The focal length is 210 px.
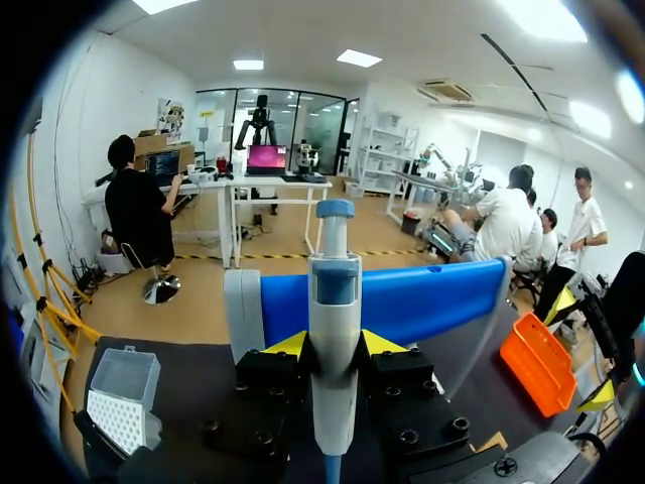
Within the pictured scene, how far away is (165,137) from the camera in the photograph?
2.31 meters

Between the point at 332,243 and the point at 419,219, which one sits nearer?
the point at 332,243

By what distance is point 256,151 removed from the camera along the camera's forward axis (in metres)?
1.66

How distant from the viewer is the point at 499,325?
0.46 m

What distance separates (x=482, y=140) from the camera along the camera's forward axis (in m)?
4.26

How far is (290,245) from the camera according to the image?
218.3cm

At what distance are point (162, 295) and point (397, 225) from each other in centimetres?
311.0

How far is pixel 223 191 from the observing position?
1.34 m

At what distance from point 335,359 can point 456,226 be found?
1680mm

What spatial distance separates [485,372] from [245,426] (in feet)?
1.67

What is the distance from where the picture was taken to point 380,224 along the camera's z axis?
307.4 cm

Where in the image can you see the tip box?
[124,394]

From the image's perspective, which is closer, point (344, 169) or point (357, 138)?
point (357, 138)

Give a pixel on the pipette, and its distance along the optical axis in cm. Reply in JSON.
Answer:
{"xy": [335, 292], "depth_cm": 8.7}

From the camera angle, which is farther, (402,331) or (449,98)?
(449,98)

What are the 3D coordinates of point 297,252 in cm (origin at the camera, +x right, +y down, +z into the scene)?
(-34.1, 0.7, 208.4)

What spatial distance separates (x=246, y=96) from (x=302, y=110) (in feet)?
4.96

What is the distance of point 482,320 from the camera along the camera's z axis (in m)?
0.22

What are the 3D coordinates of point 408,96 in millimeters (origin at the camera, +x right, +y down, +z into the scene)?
(1750, -3583, 3741)
